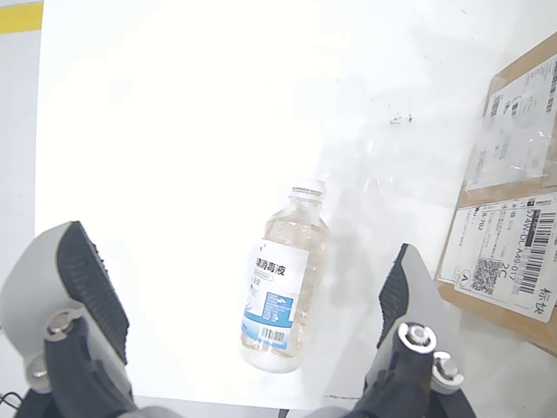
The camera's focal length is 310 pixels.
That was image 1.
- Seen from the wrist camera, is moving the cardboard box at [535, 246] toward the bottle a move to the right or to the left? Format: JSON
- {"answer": "left"}
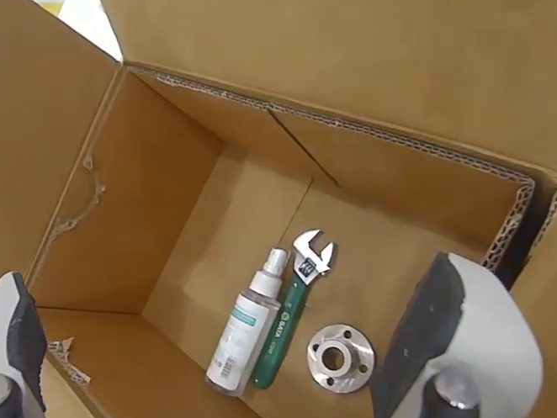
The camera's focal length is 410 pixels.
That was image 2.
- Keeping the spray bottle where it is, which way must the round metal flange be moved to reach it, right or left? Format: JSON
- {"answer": "left"}
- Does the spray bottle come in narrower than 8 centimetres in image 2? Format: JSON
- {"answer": true}
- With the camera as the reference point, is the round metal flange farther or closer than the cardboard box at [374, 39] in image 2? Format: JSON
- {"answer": "farther"}
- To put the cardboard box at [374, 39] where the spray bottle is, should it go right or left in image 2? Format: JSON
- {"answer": "left"}
